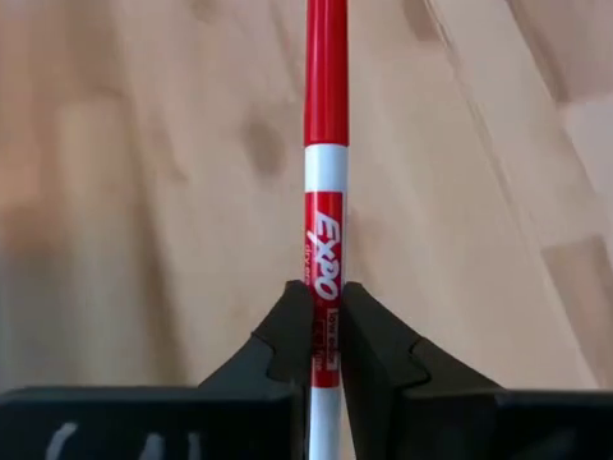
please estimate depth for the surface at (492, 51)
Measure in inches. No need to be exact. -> Maybe 9 inches.
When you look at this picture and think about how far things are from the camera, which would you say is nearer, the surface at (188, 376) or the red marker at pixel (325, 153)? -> It's the red marker at pixel (325, 153).
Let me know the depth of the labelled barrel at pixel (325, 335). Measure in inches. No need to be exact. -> Roughly 4 inches.
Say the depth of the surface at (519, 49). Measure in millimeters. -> 227 millimeters or so.
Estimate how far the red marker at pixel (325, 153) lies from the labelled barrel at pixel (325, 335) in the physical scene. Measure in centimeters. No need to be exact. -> Estimated: 4 centimeters.
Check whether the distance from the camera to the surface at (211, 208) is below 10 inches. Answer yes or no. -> yes
